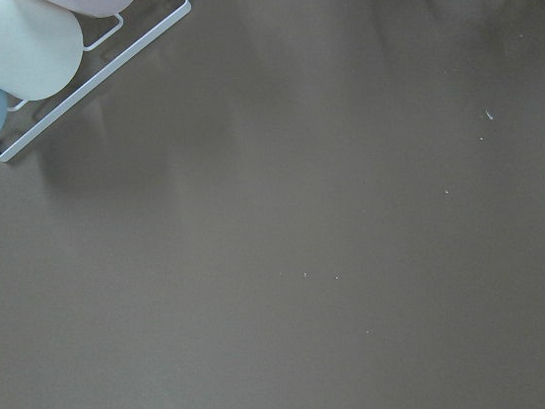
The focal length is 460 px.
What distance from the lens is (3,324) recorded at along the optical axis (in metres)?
0.42

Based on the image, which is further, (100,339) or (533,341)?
(100,339)

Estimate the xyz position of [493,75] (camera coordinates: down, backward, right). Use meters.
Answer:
(-0.108, -0.388, 0.185)

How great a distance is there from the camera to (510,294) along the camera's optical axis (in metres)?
0.39

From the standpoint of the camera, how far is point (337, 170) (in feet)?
1.31

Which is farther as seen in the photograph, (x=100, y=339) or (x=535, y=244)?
(x=100, y=339)

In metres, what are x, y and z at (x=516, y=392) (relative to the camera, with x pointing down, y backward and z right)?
(0.154, -0.385, 0.200)

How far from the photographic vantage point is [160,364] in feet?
1.34

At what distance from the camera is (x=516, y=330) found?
15.16 inches

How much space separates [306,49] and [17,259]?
0.33 m

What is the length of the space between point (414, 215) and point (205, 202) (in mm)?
181

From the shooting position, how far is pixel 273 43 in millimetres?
403

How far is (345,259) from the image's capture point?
1.302ft

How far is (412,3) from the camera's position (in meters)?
0.39

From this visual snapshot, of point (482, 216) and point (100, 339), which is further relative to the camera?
point (100, 339)

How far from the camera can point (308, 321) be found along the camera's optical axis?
399 millimetres

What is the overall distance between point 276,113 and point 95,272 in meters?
0.22

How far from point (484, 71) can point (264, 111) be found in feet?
0.62

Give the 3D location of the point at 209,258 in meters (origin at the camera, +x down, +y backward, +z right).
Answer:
(0.048, -0.406, -0.056)

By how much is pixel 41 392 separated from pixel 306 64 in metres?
0.38

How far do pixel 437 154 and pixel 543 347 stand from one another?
18.0cm
